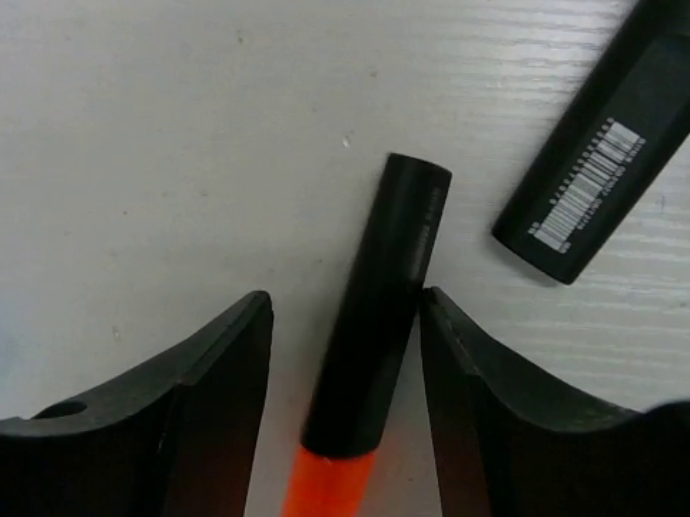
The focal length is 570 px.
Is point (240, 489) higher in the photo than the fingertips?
No.

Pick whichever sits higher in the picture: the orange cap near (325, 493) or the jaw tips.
The jaw tips are higher in the picture.

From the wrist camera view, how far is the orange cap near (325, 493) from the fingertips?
The straight-line distance between the gripper tips and the orange cap near (325, 493) is 5 centimetres.

